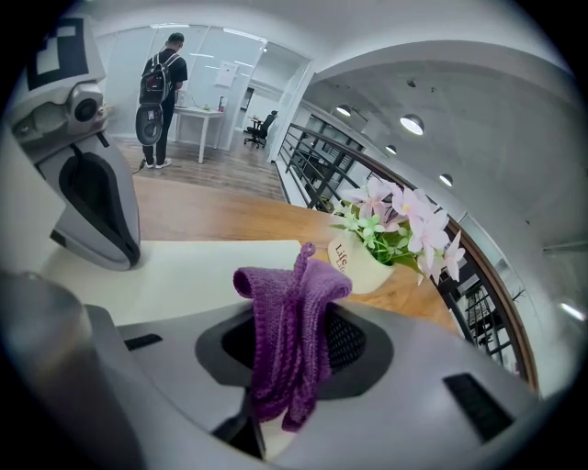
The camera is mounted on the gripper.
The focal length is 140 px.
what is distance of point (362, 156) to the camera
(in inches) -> 37.8 inches
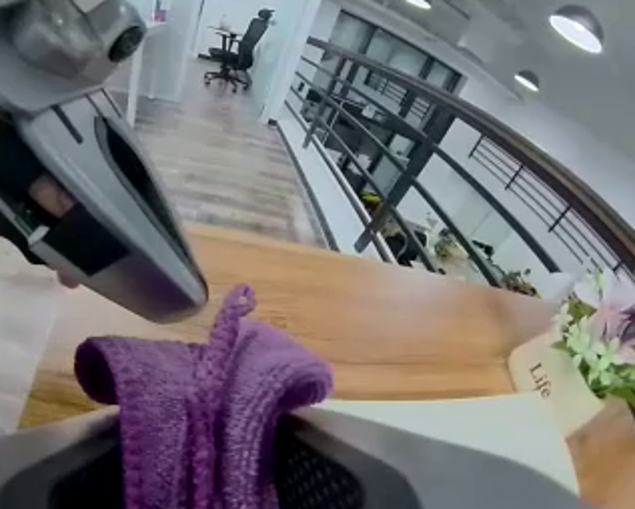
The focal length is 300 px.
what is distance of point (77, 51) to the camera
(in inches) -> 2.4 inches
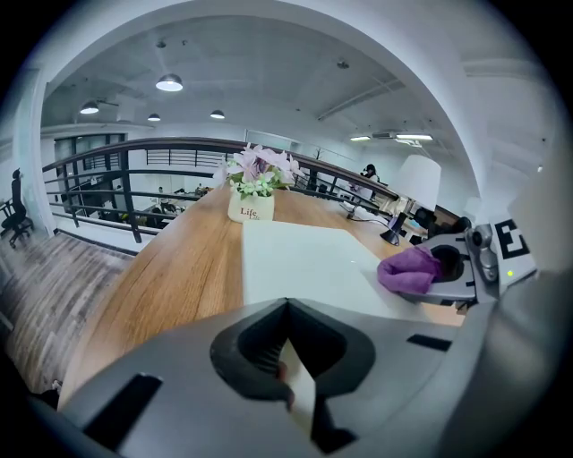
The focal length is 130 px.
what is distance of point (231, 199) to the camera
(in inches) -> 13.0 inches
